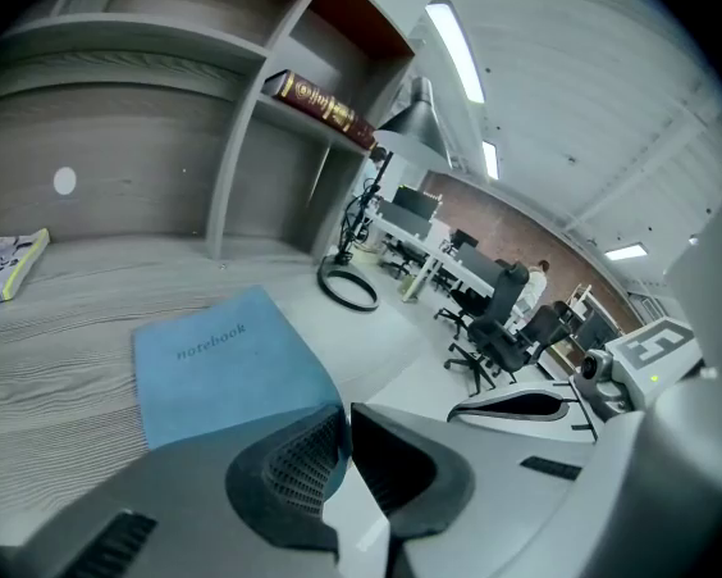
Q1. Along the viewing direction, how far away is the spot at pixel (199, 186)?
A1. Looks like 1.0 ft.

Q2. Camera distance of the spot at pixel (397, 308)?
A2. Maybe 7.7 ft.

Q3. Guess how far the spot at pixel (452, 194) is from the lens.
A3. Roughly 14.7 ft from the viewpoint.

